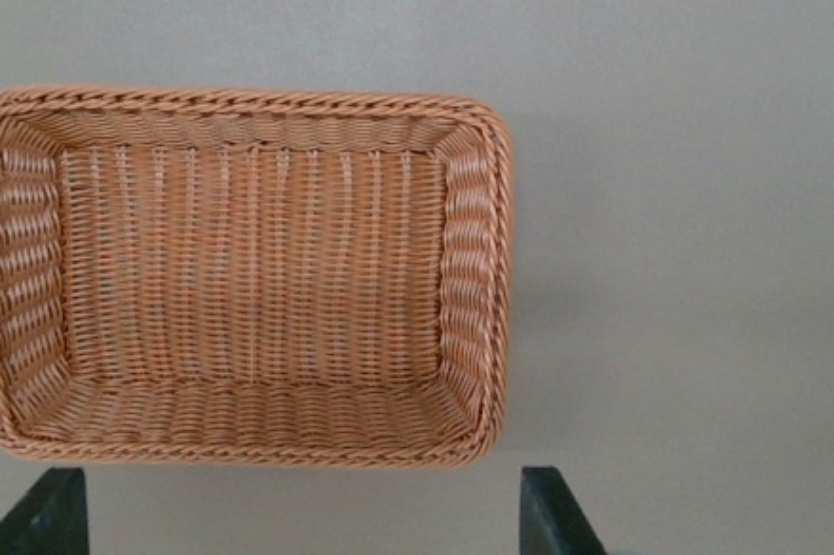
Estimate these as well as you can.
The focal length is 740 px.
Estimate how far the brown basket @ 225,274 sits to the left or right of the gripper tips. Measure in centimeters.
left: 8.0 centimetres
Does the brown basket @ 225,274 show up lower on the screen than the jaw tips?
no
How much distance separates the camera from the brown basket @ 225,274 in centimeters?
52.5 centimetres
